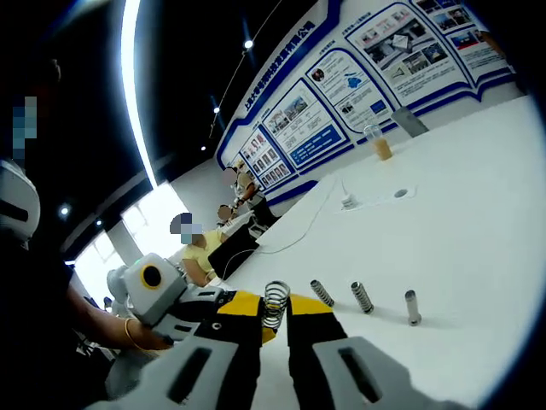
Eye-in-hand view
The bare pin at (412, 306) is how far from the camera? Somewhere near 0.12 meters.
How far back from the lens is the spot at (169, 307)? The spot at (169, 307) sits about 0.15 meters away.
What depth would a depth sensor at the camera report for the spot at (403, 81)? Somewhere near 1.12 meters.
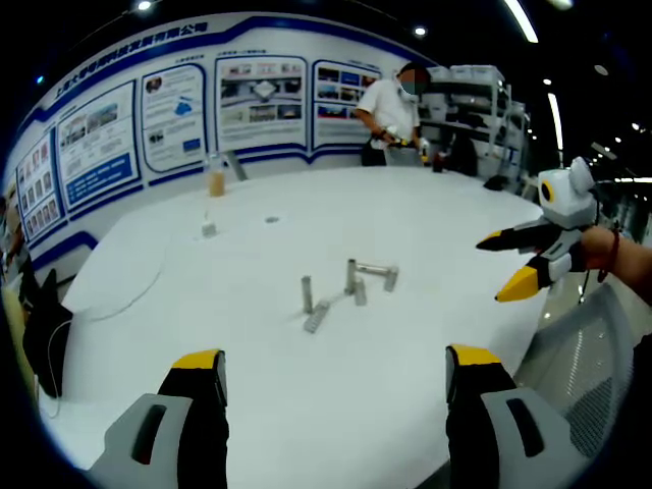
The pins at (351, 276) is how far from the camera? Somewhere near 0.31 meters.
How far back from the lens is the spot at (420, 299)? The spot at (420, 299) sits about 0.32 meters away.
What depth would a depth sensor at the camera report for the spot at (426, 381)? Somewhere near 0.20 meters.
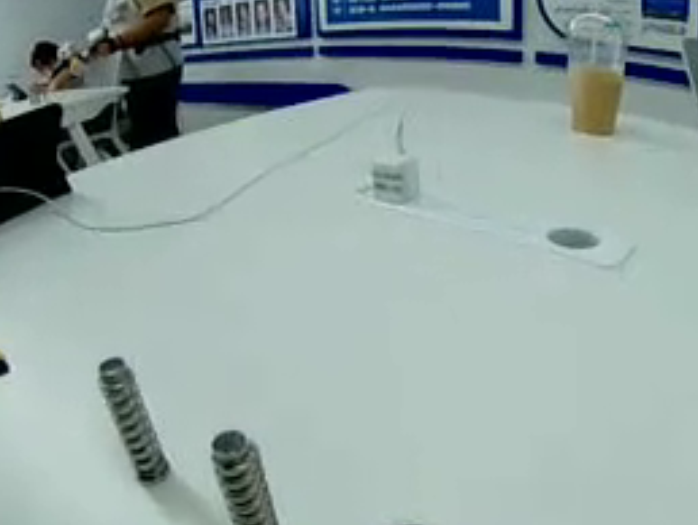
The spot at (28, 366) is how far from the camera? Somewhere near 0.31 meters.
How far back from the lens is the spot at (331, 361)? The spot at (331, 361) sits about 0.30 meters away.
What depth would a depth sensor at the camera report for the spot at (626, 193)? Somewhere near 0.51 meters.
